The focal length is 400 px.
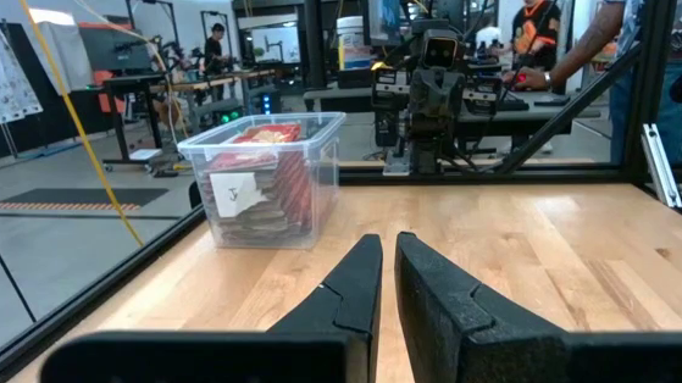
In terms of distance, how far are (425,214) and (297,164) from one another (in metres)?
0.236

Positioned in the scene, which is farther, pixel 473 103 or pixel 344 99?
pixel 344 99

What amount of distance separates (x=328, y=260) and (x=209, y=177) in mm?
183

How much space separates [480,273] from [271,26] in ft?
16.598

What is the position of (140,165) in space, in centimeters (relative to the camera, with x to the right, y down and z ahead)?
(-219.4, -28.8, 438.1)

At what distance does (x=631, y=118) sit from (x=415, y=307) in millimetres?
756

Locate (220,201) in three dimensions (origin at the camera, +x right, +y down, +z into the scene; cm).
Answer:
(-15.6, 1.3, 51.7)

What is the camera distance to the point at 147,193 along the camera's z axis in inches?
140.02

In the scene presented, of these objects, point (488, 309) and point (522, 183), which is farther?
point (522, 183)

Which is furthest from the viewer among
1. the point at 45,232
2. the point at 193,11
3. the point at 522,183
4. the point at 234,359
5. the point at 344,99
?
the point at 193,11

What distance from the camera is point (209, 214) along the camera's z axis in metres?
0.530

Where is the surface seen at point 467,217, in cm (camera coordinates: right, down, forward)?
(19.0, 3.9, 58.6)

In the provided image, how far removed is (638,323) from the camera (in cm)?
34.3

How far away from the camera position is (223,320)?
15.67 inches

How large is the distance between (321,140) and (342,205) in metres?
0.200

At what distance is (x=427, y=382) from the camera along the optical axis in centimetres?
7.8

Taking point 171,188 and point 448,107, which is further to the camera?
point 171,188

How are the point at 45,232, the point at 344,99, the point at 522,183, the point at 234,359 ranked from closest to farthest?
the point at 234,359, the point at 522,183, the point at 344,99, the point at 45,232

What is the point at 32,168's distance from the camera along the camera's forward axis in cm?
465.1

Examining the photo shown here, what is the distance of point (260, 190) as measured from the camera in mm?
502

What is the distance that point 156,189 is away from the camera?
3613 mm

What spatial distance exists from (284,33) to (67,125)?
333.0 cm

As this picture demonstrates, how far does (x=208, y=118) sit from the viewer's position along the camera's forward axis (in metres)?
4.675
